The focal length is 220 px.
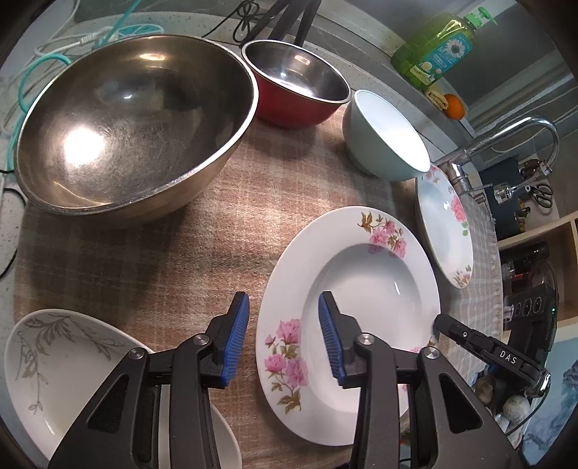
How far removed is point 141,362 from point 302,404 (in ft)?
0.349

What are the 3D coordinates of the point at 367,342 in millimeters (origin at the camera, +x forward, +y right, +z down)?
(78, 33, 41)

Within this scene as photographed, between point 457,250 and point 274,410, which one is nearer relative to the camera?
point 274,410

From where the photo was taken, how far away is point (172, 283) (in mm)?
127

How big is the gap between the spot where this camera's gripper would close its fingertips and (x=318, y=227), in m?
0.054

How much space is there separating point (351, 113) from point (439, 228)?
0.222m

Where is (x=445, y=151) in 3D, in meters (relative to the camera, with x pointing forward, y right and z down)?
(0.479, 0.460, -0.255)

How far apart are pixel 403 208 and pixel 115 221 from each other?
27.6 cm

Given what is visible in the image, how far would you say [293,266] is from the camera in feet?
0.453

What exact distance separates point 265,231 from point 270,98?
0.106 meters

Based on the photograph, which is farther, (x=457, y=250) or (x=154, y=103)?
(x=457, y=250)

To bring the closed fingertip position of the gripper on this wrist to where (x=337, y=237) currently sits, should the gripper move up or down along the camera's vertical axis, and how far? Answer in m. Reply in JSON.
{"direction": "up", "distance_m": 0.036}

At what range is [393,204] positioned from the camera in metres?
0.235

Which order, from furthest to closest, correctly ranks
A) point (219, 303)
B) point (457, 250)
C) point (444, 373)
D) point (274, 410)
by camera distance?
1. point (457, 250)
2. point (219, 303)
3. point (274, 410)
4. point (444, 373)

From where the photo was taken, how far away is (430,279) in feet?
0.650

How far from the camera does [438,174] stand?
0.881ft

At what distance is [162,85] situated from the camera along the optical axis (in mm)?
109

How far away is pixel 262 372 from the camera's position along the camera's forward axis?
111mm

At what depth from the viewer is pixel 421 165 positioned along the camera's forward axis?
7.36 inches

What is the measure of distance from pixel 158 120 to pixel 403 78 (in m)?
0.449

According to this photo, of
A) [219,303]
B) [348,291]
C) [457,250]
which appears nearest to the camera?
[219,303]

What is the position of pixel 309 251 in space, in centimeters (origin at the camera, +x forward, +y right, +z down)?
(14.6, 1.6, 0.8)

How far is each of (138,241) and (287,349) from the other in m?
0.116

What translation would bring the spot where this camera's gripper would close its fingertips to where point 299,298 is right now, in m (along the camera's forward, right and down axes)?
(0.006, 0.009, 0.002)

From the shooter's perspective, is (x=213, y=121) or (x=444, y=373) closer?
(x=444, y=373)

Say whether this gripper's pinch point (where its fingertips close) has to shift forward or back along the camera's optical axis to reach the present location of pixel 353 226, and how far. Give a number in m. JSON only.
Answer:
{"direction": "forward", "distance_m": 0.039}

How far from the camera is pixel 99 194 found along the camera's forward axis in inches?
4.49
